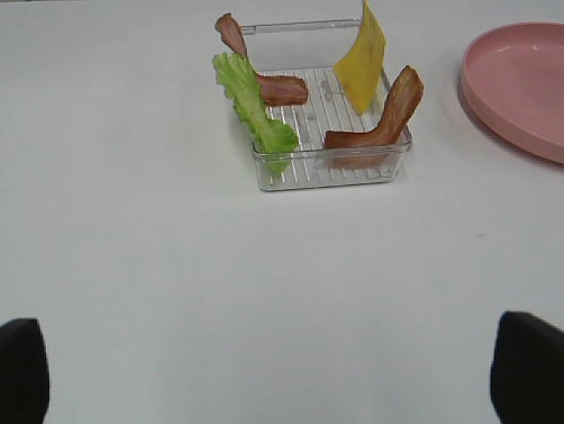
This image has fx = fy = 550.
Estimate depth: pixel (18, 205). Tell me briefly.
The camera sees pixel (18, 205) at a depth of 460 mm.
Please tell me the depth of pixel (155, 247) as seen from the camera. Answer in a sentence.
In this image, the depth of pixel (155, 247) is roughly 439 mm.
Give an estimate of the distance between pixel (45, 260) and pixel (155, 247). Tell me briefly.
As the crow flies, pixel (45, 260) to pixel (155, 247) is 83 mm.
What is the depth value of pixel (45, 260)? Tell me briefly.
The distance from the camera to pixel (45, 260) is 426 mm.
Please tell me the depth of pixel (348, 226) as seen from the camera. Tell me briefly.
The image puts pixel (348, 226) at a depth of 460 mm.
